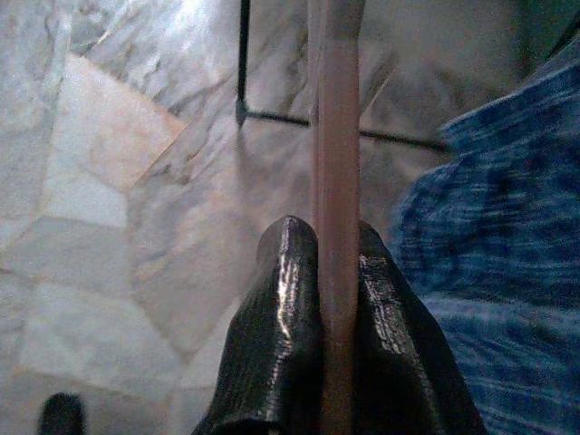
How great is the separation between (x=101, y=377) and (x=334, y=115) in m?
0.684

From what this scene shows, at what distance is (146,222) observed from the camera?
0.687 metres

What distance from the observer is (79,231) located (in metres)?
0.671

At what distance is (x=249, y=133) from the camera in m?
0.768

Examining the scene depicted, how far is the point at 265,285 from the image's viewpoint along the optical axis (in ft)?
0.209

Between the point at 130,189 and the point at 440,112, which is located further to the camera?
the point at 440,112

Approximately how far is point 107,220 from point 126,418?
1.106ft

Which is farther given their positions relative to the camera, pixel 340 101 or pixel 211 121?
pixel 211 121

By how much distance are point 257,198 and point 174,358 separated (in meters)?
0.320

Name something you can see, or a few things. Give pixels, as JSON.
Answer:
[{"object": "pink hanger", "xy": [337, 153]}, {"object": "blue plaid shirt", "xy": [493, 236]}, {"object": "blue checked garment", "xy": [493, 263]}]

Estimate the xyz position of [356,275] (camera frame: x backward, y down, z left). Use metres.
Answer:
(-0.063, 0.010, -0.011)

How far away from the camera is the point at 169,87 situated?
78.8 cm

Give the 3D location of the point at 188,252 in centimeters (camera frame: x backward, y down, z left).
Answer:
(-67.7, 6.9, 18.9)

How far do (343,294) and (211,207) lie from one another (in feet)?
2.187

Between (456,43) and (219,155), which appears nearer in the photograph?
(219,155)

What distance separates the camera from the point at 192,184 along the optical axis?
2.363 feet

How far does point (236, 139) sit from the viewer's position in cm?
76.1

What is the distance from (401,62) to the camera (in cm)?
87.6
